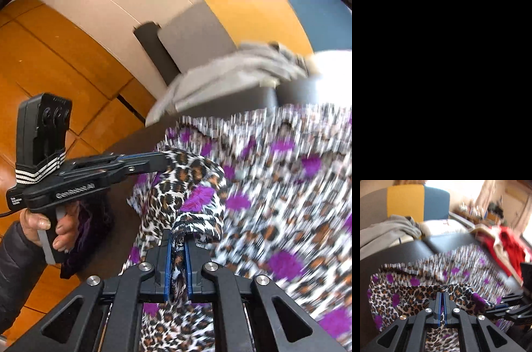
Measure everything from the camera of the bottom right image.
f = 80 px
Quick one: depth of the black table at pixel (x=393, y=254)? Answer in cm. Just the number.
27.6
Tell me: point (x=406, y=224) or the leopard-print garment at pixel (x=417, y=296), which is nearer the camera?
leopard-print garment at pixel (x=417, y=296)
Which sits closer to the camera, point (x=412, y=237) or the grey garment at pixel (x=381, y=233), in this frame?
grey garment at pixel (x=381, y=233)
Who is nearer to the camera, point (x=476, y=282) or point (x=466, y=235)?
point (x=476, y=282)
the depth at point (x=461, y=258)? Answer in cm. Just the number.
33.5
